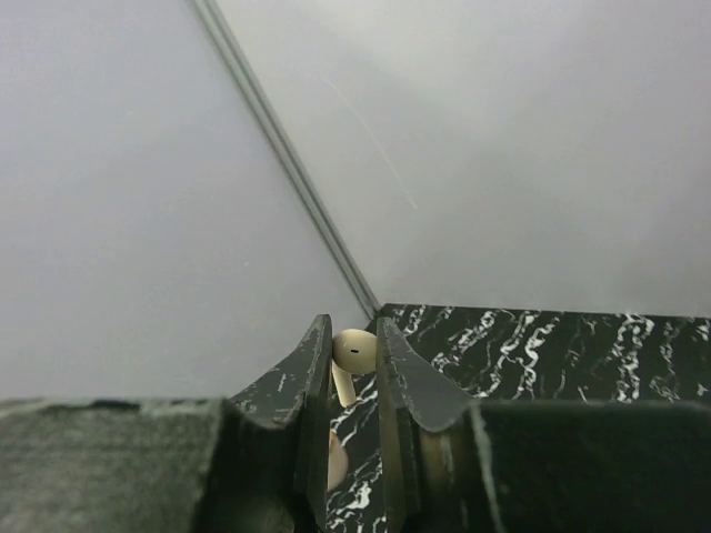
Operator: Looking at this photo, what's the depth of pixel (x=393, y=347) (cm)?
Robot: 11.3
Operator: Estimate depth: pixel (x=578, y=259). Use cm.
Robot: 65.4
Operator: Distance of pixel (x=430, y=37) from the lens (cm)?
Robot: 56.8
